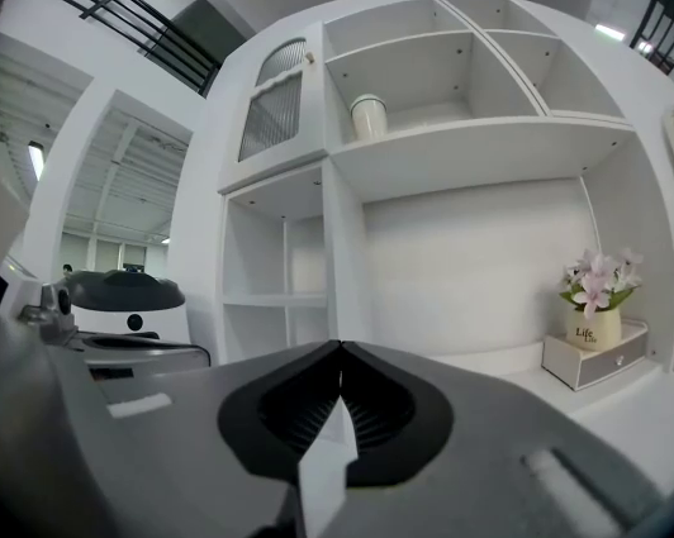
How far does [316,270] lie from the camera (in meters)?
0.590

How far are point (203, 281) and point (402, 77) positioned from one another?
114.1 centimetres

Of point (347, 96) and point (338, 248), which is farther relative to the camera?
point (347, 96)

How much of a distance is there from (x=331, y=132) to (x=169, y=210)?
4094mm

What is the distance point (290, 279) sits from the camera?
617mm

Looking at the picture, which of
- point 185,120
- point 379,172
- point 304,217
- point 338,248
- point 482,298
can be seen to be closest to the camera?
point 338,248

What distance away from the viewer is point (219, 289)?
386 mm

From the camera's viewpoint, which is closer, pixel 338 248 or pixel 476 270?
pixel 338 248

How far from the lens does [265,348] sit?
483 millimetres

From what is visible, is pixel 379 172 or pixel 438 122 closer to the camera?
pixel 379 172

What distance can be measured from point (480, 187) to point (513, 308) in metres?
0.321

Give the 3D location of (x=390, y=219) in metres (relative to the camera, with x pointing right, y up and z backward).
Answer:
(0.149, 0.135, -0.503)

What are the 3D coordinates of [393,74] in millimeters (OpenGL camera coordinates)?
(147, 514, -346)

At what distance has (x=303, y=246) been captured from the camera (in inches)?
24.14

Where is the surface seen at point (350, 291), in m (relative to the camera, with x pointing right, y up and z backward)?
(0.024, -0.041, -0.345)

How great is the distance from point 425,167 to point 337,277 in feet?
0.927

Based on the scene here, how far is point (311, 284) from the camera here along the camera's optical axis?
594 millimetres

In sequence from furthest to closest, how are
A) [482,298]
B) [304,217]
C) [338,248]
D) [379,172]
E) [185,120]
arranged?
[185,120] > [304,217] > [482,298] > [379,172] > [338,248]

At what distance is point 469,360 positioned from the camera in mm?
384

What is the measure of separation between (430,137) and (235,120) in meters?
0.514

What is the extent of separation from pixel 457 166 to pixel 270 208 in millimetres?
456

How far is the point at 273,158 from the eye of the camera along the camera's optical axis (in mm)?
327

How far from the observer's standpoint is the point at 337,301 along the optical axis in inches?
11.29
